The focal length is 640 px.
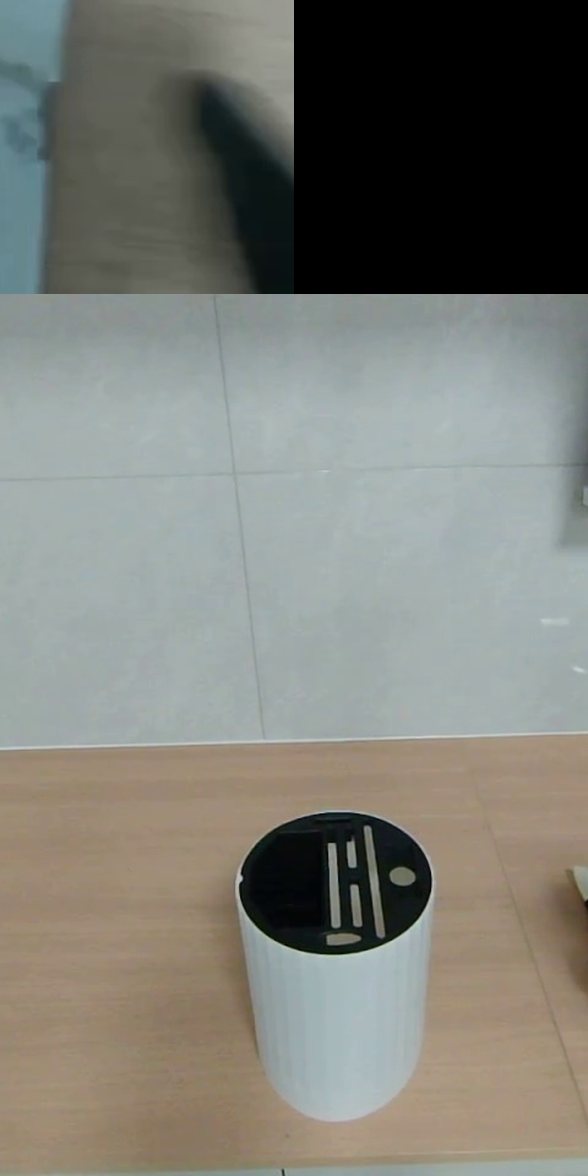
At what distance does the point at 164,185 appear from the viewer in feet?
0.494

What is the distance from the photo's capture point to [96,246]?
0.476ft

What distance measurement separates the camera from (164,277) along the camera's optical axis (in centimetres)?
14.8

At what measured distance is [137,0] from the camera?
0.505 feet

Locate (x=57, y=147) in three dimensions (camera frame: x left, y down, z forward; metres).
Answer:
(0.021, 0.000, 0.146)

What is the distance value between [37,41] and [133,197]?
0.042 metres

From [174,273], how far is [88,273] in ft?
0.062

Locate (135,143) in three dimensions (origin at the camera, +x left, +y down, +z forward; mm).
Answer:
(3, -1, 150)

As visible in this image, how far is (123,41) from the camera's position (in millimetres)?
152

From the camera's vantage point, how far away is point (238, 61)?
15.9 centimetres

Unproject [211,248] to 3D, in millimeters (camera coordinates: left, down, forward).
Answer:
(-13, 22, 152)

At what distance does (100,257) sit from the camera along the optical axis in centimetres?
14.5

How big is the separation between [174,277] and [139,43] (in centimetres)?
5.3

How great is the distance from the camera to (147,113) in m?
0.151

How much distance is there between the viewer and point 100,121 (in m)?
0.148
